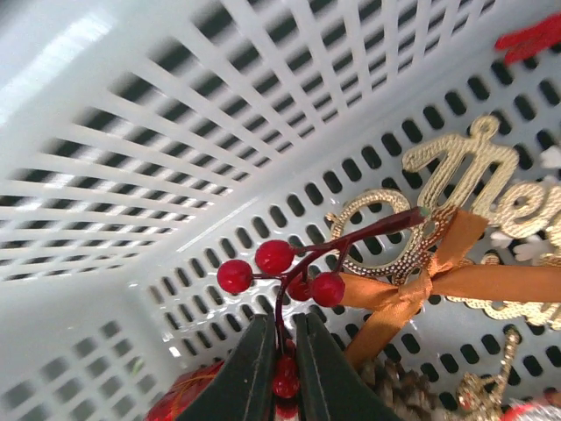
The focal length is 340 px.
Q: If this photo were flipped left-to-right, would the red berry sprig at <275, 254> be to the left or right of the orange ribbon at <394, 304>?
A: right
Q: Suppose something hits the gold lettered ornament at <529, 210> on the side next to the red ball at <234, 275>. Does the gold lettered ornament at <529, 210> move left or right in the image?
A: right
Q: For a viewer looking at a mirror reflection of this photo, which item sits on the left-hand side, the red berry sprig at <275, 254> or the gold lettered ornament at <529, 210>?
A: the gold lettered ornament
